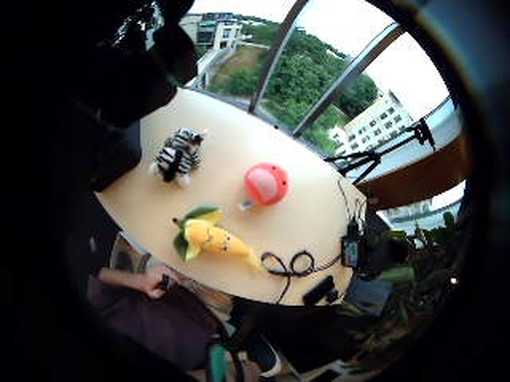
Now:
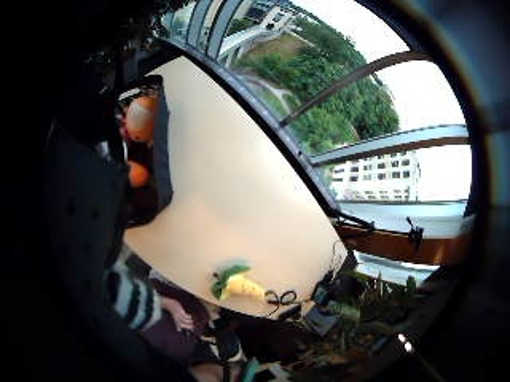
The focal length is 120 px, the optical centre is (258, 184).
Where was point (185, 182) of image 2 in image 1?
[152, 146]
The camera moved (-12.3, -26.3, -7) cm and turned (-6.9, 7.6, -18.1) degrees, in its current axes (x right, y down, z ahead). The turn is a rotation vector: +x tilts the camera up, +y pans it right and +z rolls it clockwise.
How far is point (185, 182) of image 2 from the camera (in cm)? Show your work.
Match in image 1: (152, 146)
Lens distortion: too large to triangulate
Depth ≈ 30.6 cm
